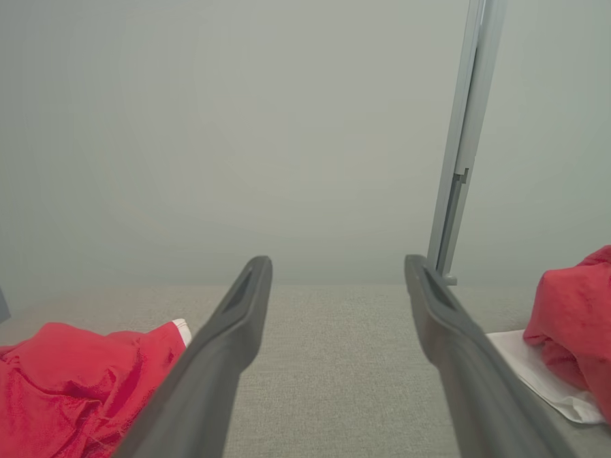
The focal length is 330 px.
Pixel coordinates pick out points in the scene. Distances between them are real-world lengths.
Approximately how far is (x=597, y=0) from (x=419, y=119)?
40.3 centimetres

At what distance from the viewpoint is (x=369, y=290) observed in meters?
0.465

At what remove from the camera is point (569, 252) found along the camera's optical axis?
746 millimetres

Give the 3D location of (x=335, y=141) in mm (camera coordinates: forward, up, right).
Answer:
(658, 172, 59)

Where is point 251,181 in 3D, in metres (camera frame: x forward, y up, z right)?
(0.679, 0.094, -0.105)

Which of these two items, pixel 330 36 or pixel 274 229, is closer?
pixel 330 36

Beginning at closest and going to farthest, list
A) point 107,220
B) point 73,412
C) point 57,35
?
point 73,412 < point 57,35 < point 107,220

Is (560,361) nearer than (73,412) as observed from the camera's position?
No

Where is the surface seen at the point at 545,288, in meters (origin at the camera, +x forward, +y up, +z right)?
(0.264, -0.052, 0.207)

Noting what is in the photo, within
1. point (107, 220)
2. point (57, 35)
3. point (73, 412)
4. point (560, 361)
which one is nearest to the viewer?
point (73, 412)

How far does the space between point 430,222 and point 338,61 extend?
1.234ft

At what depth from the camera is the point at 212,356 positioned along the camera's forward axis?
71 millimetres

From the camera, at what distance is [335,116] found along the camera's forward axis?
64.2 cm

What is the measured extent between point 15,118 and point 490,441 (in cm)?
81.2

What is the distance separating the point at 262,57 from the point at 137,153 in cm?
28.8

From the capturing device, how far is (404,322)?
0.370m

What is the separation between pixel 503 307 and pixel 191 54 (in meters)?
0.630

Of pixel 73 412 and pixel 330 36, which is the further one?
pixel 330 36

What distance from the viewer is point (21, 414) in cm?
22.1

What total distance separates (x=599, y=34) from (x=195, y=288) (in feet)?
2.849

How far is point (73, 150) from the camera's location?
647 mm

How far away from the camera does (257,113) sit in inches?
25.11

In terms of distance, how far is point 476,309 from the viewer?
402 millimetres
